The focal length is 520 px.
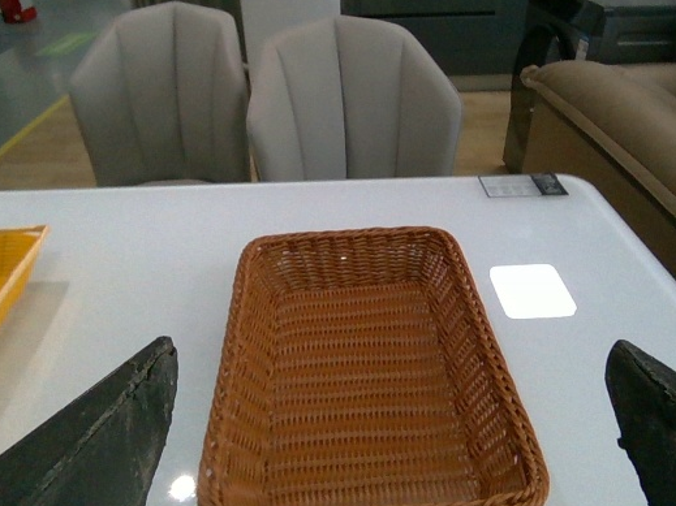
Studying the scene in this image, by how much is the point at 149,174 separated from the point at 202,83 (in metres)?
0.337

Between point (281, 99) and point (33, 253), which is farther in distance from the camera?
point (281, 99)

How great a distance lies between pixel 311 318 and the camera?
0.580 metres

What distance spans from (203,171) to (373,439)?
1.147 m

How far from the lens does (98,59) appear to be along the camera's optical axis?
1293mm

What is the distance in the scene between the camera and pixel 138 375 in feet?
0.279

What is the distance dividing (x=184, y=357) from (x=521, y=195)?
570 mm

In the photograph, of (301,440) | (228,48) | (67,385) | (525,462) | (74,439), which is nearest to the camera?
(74,439)

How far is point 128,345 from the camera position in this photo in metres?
0.574

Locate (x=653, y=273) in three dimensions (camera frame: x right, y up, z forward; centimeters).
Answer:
(41.0, -2.7, 66.1)

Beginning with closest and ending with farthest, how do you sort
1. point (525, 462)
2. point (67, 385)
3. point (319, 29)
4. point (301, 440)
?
point (525, 462) < point (301, 440) < point (67, 385) < point (319, 29)

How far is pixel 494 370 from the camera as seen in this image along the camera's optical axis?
0.439 m

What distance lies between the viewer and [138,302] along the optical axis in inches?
24.93

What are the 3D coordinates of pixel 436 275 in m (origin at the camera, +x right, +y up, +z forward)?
(0.113, -0.025, 0.590)

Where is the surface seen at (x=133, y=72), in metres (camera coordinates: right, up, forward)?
(-0.533, 0.473, 1.343)

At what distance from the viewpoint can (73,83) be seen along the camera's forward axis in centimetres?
128.3

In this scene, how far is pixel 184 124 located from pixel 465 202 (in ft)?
2.944

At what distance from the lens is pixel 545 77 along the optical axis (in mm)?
1523

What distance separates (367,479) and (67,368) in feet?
1.111

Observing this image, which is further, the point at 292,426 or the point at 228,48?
the point at 228,48

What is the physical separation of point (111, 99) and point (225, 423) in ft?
3.903

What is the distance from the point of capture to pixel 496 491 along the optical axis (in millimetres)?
390

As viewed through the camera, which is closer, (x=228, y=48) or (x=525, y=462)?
(x=525, y=462)
